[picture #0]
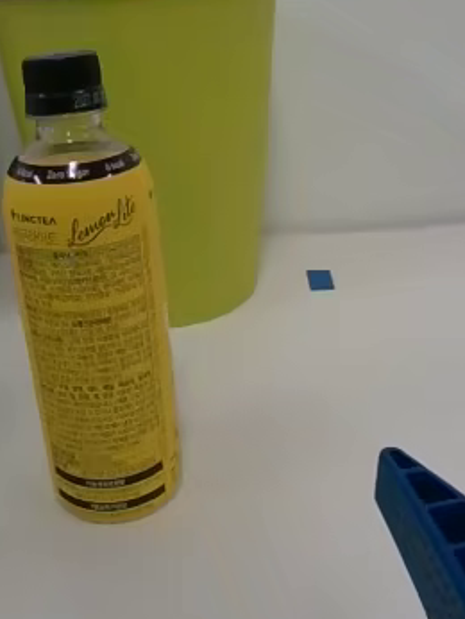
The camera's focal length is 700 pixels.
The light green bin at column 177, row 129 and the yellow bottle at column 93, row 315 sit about 19.2 centimeters from each other.
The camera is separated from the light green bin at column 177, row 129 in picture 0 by 43.2 centimeters.
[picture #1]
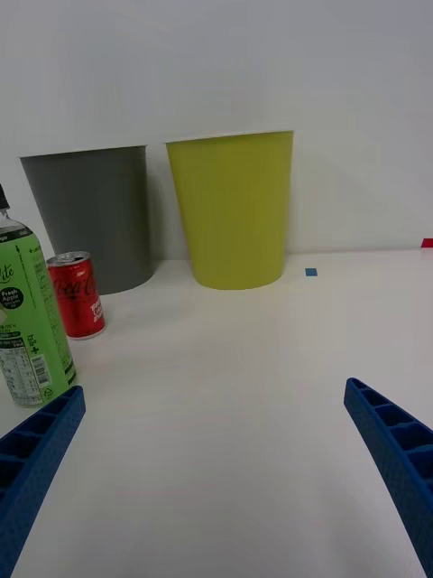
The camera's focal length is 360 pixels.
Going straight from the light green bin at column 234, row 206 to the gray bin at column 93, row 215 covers 21.4 centimeters.
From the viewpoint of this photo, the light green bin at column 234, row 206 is 51.0 centimeters away.
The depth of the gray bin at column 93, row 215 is 53.7 centimeters.
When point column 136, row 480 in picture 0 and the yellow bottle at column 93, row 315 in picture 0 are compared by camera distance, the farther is point column 136, row 480 in picture 0.
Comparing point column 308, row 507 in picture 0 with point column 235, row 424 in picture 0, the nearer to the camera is point column 308, row 507 in picture 0.
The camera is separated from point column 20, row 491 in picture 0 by 35.1 centimeters.
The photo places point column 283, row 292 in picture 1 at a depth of 54.8 centimeters.
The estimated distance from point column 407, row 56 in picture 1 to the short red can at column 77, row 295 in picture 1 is 61.6 centimeters.
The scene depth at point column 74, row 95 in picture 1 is 62.9 centimeters.
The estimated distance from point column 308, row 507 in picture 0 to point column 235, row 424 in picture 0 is 7.4 centimeters.
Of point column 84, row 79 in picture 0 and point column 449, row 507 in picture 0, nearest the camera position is point column 449, row 507 in picture 0.
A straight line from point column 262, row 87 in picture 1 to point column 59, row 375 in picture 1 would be 54.7 centimeters long.
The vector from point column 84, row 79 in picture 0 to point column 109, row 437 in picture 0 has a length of 15.2 centimeters.
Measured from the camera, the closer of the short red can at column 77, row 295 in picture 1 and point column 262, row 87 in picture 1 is the short red can at column 77, row 295 in picture 1.
